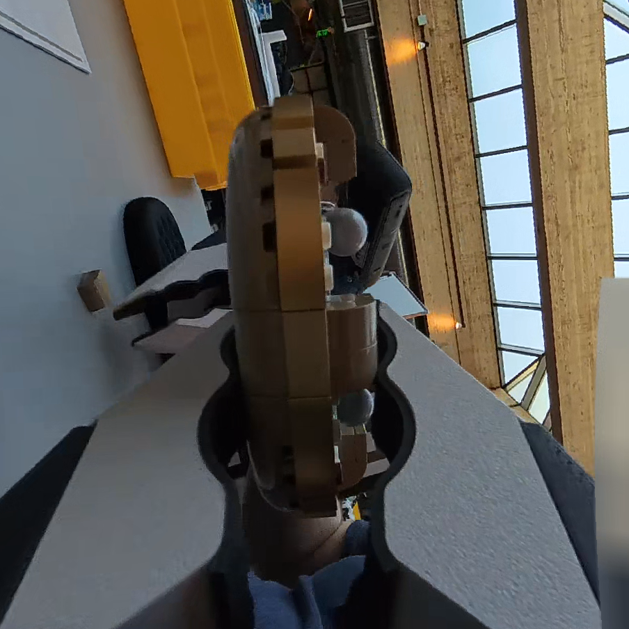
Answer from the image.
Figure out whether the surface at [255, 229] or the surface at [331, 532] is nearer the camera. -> surface at [255, 229]
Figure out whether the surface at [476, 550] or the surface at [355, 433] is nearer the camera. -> surface at [476, 550]
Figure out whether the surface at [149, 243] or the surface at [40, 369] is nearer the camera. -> surface at [40, 369]
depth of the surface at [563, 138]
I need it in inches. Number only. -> 179.1
